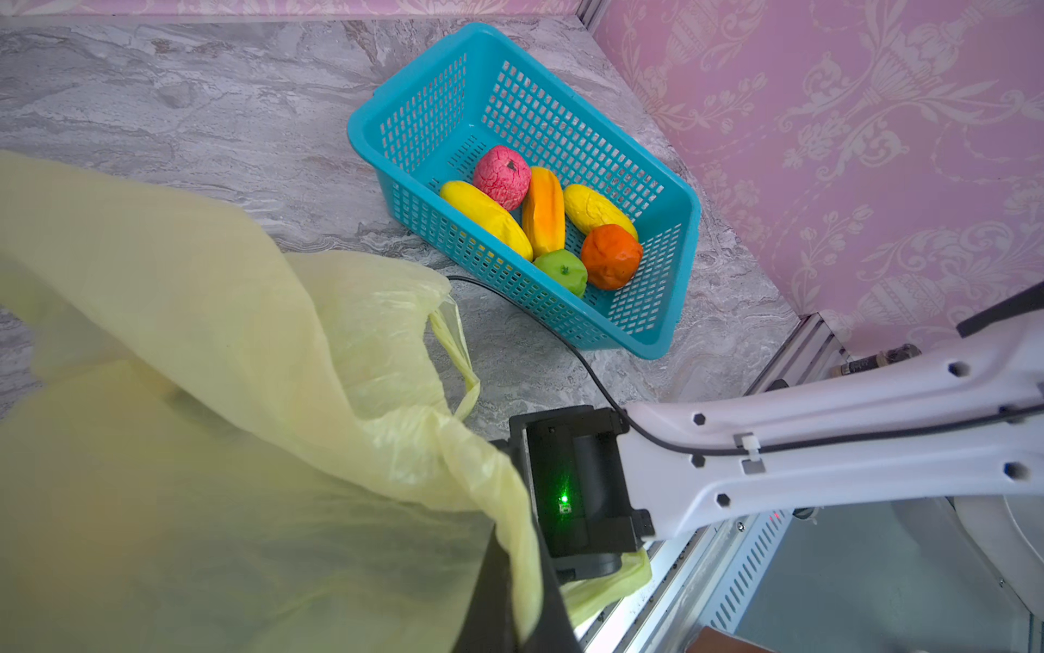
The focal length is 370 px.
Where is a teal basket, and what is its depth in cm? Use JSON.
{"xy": [473, 98], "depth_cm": 48.1}
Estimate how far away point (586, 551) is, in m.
0.191
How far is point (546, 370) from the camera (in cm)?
41.9
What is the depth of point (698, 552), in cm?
41.0
